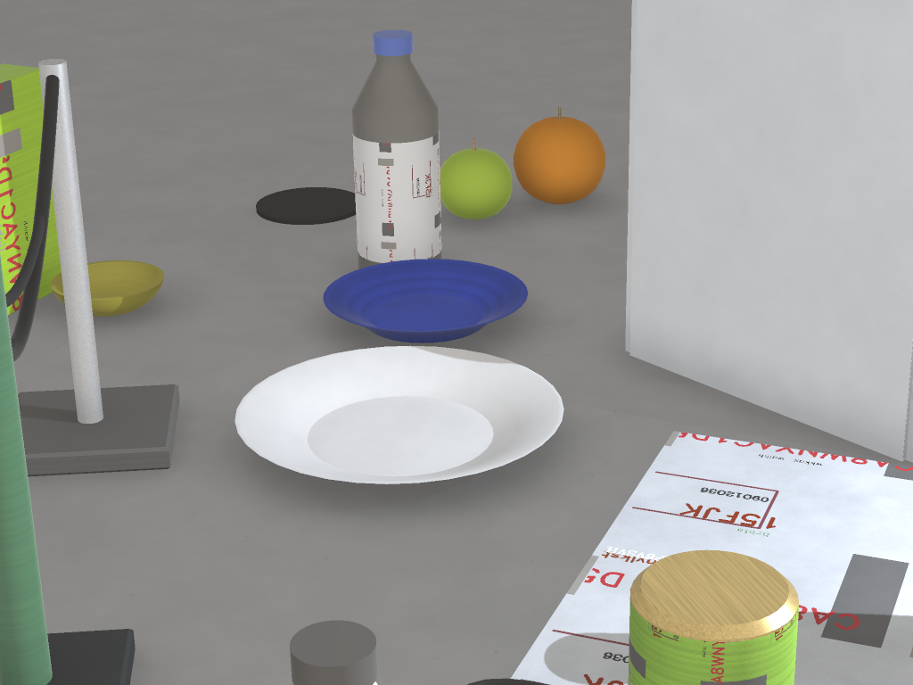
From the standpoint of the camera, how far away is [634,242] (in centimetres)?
119.7

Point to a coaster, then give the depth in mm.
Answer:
(308, 206), 1535 mm

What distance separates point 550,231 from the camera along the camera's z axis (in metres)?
1.475

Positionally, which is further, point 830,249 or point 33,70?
point 33,70

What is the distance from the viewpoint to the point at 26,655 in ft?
2.713

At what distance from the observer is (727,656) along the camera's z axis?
2.221ft

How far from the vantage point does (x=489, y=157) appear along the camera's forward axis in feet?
4.864

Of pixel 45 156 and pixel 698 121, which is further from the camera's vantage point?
pixel 698 121

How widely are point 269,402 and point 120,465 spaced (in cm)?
10.6

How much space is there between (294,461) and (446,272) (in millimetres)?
330

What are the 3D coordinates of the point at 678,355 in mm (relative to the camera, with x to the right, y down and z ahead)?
(149, 9, 1194)

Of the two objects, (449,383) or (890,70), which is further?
(449,383)

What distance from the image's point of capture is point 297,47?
210.4 cm

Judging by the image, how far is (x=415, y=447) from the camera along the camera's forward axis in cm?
109.3

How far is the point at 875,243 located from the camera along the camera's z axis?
1.043 metres

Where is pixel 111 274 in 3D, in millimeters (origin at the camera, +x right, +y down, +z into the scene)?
(-263, -52, 1359)

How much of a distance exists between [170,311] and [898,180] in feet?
1.835

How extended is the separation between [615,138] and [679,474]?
2.359 ft

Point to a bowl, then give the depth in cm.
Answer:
[118, 285], 135.6 cm
